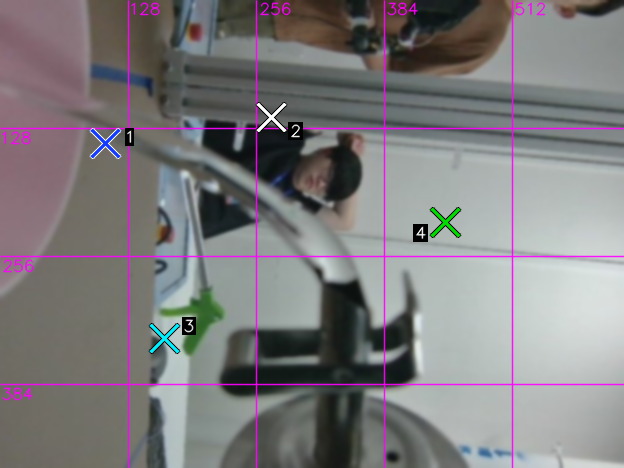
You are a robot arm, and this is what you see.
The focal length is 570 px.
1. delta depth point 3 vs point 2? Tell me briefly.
21.9 in.
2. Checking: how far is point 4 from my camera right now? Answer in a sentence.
The camera is 101.1 in from point 4.
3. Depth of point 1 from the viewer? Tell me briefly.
Around 17.6 in.
